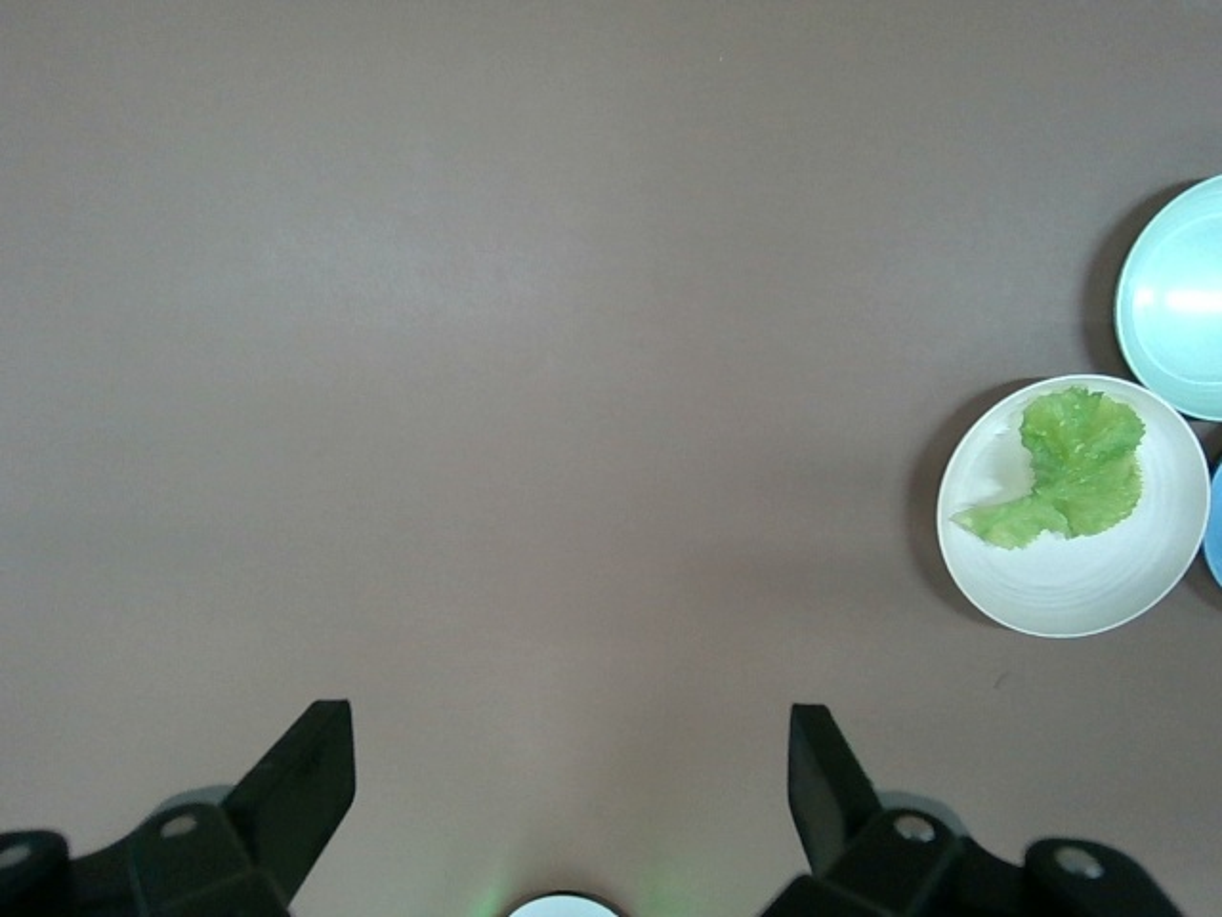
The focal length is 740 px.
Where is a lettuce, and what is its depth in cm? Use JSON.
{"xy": [1079, 434], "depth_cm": 61.6}
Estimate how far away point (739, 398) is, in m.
0.639
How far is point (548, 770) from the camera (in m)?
0.700
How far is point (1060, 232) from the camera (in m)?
0.609
